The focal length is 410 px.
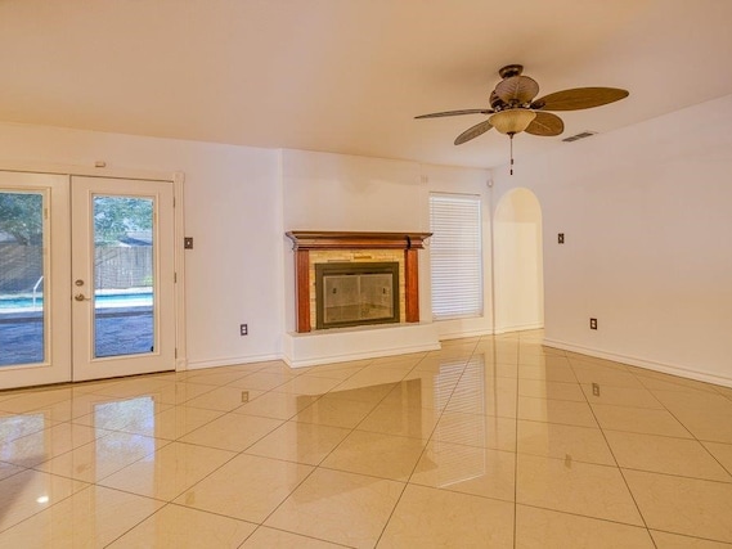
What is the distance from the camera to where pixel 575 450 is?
2394 millimetres

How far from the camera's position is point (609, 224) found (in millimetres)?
4504

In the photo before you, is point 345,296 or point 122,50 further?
point 345,296

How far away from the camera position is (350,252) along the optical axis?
16.2 feet

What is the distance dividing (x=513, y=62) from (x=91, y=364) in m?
4.61

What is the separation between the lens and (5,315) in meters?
3.85

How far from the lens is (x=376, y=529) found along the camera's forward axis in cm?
174

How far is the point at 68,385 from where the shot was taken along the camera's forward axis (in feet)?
13.1

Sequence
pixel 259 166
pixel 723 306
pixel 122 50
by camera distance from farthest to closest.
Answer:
pixel 259 166 > pixel 723 306 > pixel 122 50

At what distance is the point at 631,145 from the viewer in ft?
13.9

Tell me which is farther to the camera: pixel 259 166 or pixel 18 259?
pixel 259 166

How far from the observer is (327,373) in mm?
4192

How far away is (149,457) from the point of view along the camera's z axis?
2.43 metres

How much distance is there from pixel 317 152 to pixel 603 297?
371cm

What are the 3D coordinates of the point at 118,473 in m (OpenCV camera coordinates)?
(-1.34, 1.08, 2.24)

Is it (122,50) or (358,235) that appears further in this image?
(358,235)

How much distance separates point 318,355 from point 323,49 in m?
3.02

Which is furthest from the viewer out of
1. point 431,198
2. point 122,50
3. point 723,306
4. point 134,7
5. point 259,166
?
point 431,198

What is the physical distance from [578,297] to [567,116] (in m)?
2.13

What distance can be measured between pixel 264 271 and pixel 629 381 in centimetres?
389

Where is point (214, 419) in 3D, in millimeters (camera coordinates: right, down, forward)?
(-1104, 1059, 3003)

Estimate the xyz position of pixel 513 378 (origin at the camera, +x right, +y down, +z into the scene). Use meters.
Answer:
(1.41, 0.99, 3.88)

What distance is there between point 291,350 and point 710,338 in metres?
4.01
